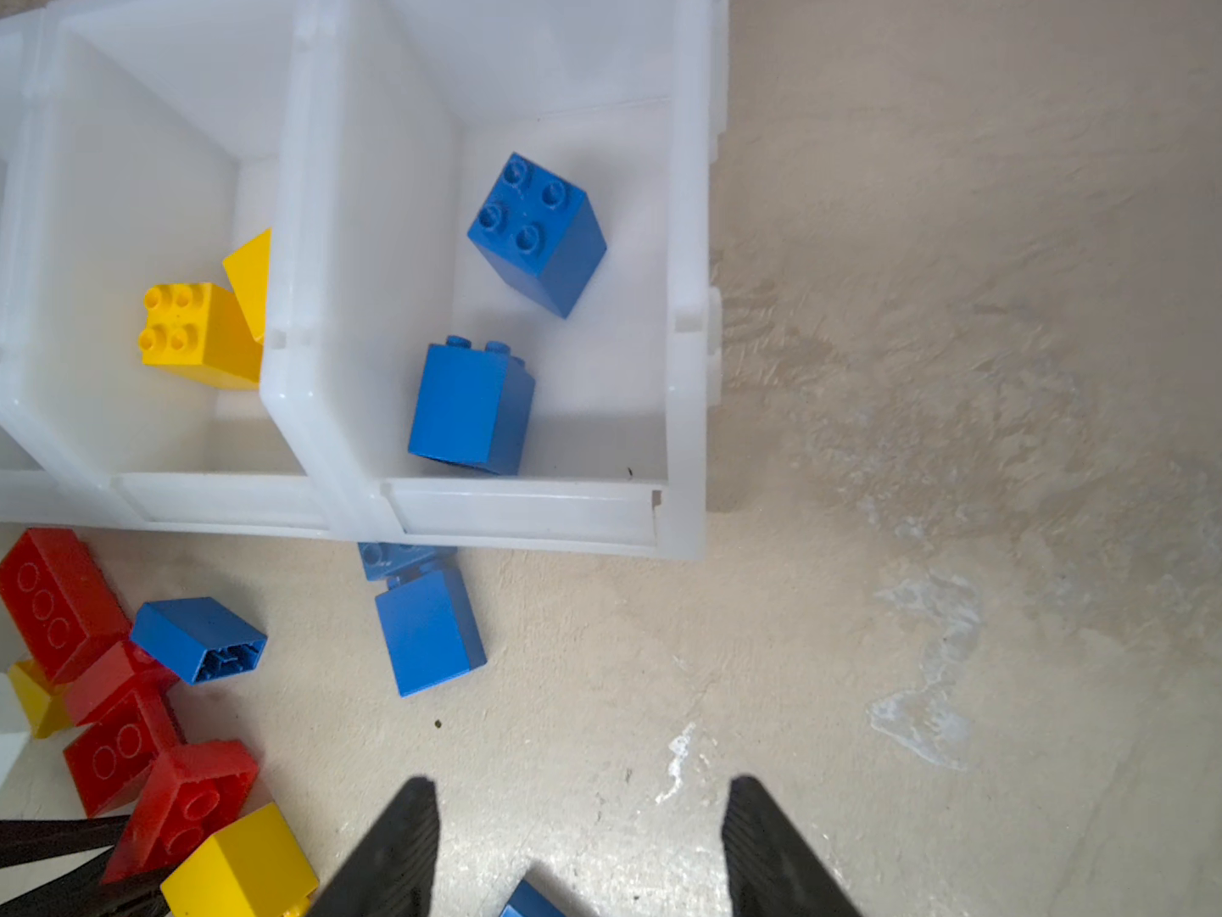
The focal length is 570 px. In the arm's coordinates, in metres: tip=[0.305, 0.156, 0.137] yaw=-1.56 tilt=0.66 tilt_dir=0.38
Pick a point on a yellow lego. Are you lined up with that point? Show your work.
Yellow lego: pixel (237, 892)
Spot straight below the gripper: (667, 684)
Offset right in the picture ≈ -0.159 m
Offset up in the picture ≈ -0.072 m
Picture right, in the arm's axes = (cos(yaw), sin(yaw)) = (cos(-1.56), sin(-1.56)) = (0.011, -1.000)
Picture up, in the arm's axes = (-sin(yaw), cos(yaw)) = (1.000, 0.011)
Move = offset right × picture right + offset up × picture up = -0.159 × (0.011, -1.000) + (-0.072) × (1.000, 0.011) = (-0.074, 0.158) m
Goal = tip + move = (0.305, 0.156) + (-0.074, 0.158) = (0.231, 0.314) m
Distance to move = √((-0.074)² + 0.158²) = 0.174 m
Lined up (within 0.02 m)? 0.174 ≥ 0.02, so no
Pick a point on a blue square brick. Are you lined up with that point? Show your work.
Blue square brick: pixel (192, 634)
Spot straight below the gripper: (667, 684)
Offset right in the picture ≈ -0.188 m
Offset up in the picture ≈ 0.016 m
Picture right, in the arm's axes = (cos(yaw), sin(yaw)) = (cos(-1.56), sin(-1.56)) = (0.011, -1.000)
Picture up, in the arm's axes = (-sin(yaw), cos(yaw)) = (1.000, 0.011)
Move = offset right × picture right + offset up × picture up = -0.188 × (0.011, -1.000) + 0.016 × (1.000, 0.011) = (0.014, 0.188) m
Goal = tip + move = (0.305, 0.156) + (0.014, 0.188) = (0.319, 0.344) m
Distance to move = √(0.014² + 0.188²) = 0.189 m
Lined up (within 0.02 m)? 0.189 ≥ 0.02, so no
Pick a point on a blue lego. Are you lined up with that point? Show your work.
Blue lego: pixel (475, 398)
Spot straight below the gripper: (667, 684)
Offset right in the picture ≈ -0.060 m
Offset up in the picture ≈ 0.096 m
Picture right, in the arm's axes = (cos(yaw), sin(yaw)) = (cos(-1.56), sin(-1.56)) = (0.011, -1.000)
Picture up, in the arm's axes = (-sin(yaw), cos(yaw)) = (1.000, 0.011)
Move = offset right × picture right + offset up × picture up = -0.060 × (0.011, -1.000) + 0.096 × (1.000, 0.011) = (0.095, 0.061) m
Goal = tip + move = (0.305, 0.156) + (0.095, 0.061) = (0.400, 0.217) m
Distance to move = √(0.095² + 0.061²) = 0.113 m
Lined up (within 0.02 m)? 0.113 ≥ 0.02, so no
